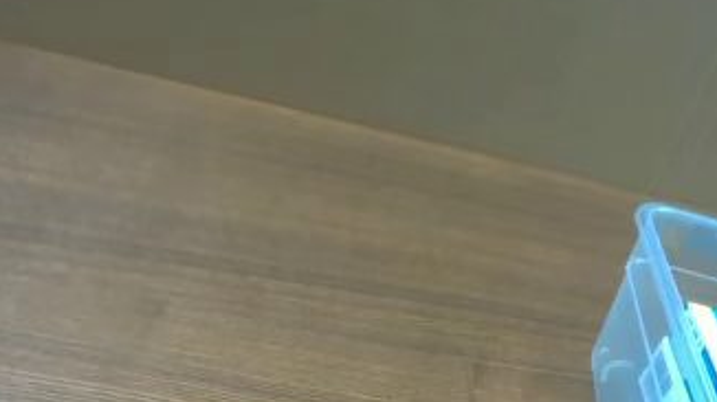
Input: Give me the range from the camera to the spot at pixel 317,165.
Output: roughly 0.543 m
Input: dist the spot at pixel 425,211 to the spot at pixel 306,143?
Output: roughly 0.115 m
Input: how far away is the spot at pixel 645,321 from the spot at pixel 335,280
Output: roughly 0.180 m
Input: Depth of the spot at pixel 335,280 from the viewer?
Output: roughly 0.424 m
